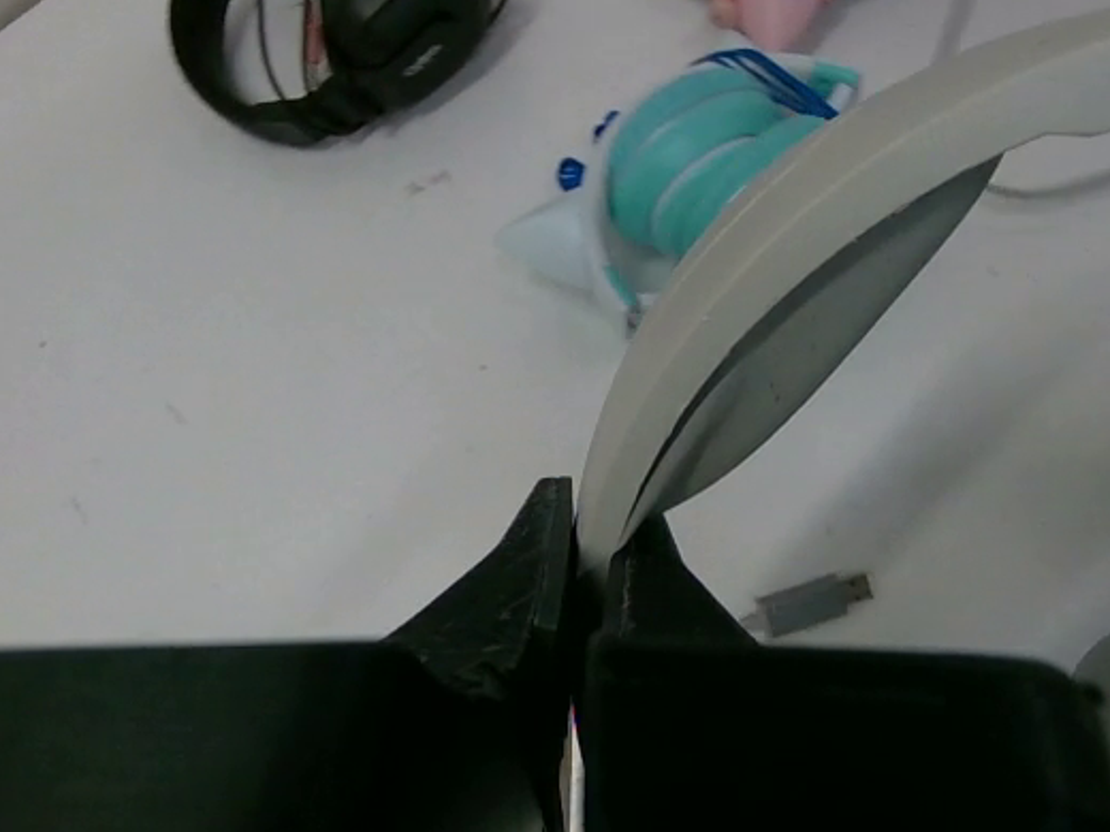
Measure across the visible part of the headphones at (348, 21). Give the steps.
True span ≈ 18.2 cm
Edges: (171, 21), (492, 21)
Span in the image = 492 − 171 = 321 px
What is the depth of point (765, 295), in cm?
9.3
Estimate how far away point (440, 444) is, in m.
0.397
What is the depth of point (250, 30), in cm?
49.4
